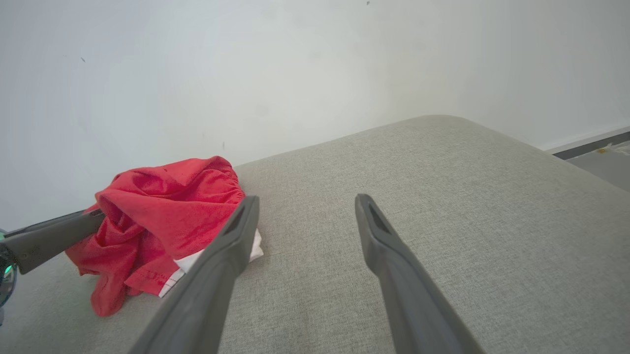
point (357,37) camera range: 489 millimetres.
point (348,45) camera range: 495 millimetres.
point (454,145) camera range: 331 millimetres.
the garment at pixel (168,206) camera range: 188 millimetres.
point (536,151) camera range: 282 millimetres.
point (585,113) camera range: 636 millimetres.
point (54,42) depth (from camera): 423 millimetres.
